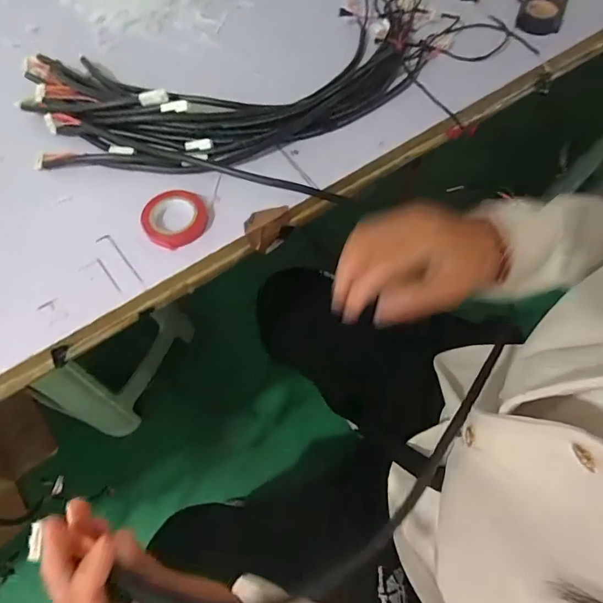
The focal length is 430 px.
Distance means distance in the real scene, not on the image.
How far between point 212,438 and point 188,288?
822 millimetres

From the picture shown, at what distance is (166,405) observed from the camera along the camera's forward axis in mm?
1131

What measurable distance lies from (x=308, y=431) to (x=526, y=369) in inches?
35.74

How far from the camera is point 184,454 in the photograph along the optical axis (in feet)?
3.626

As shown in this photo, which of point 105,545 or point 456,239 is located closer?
point 105,545

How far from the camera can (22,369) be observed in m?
0.367

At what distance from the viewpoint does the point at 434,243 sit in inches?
12.42

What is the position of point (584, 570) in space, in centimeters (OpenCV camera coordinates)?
(14.0, 13.3, 21.4)

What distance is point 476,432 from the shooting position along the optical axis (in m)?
0.303

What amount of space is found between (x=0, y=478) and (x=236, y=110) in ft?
3.231

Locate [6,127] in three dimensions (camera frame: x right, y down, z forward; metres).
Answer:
(-0.398, -0.235, 0.586)

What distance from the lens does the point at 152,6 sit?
0.549 meters

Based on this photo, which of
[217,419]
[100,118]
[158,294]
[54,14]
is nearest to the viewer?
[158,294]

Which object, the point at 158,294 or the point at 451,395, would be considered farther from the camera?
the point at 451,395

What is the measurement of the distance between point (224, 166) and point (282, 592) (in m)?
0.381

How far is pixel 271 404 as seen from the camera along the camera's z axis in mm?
1140

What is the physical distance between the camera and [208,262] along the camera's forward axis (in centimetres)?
40.8

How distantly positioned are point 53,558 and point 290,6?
3.327ft

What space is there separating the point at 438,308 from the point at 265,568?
21.12 inches

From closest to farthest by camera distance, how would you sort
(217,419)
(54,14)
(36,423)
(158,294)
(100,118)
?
(158,294) → (100,118) → (54,14) → (36,423) → (217,419)

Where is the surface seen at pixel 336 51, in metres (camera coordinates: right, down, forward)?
(0.085, -0.607, 1.054)

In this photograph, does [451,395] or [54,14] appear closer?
[451,395]

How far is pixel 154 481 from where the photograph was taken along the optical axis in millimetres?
1062
